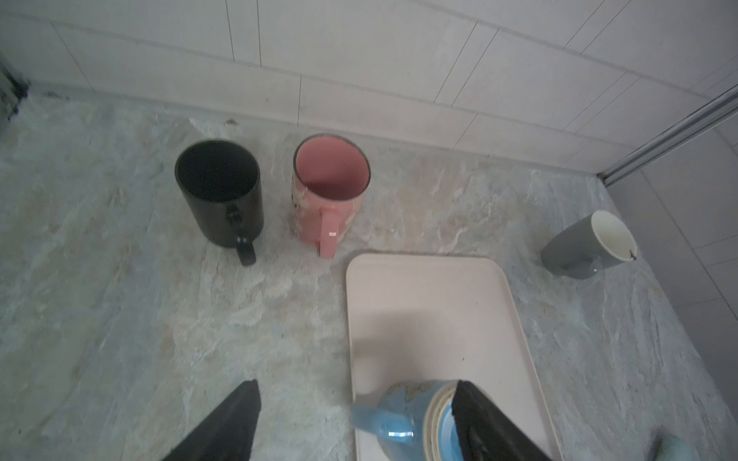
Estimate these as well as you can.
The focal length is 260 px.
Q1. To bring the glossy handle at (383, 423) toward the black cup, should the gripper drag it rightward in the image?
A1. no

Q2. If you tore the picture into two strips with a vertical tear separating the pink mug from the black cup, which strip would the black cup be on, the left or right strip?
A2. left

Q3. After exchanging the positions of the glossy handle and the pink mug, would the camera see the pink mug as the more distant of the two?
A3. no

